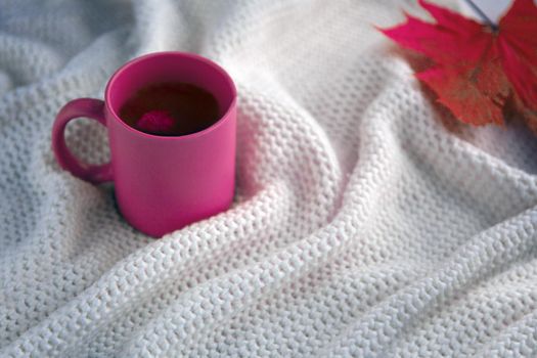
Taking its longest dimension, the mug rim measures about 80 mm.
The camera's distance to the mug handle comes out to 695 mm.
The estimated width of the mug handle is 36 mm.
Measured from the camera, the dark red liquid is 674 mm away.
